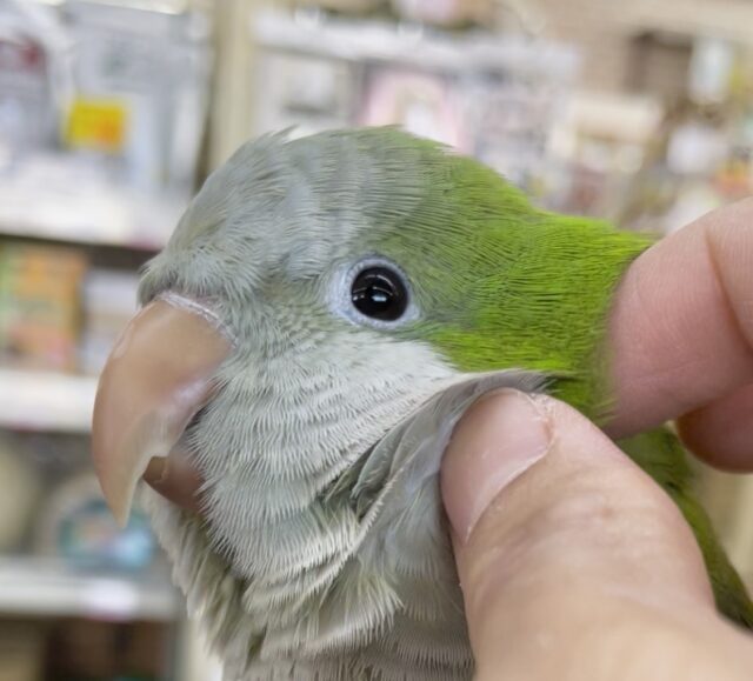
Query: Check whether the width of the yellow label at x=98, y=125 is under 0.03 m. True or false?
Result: False
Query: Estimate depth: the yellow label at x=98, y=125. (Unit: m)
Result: Roughly 1.207 m.
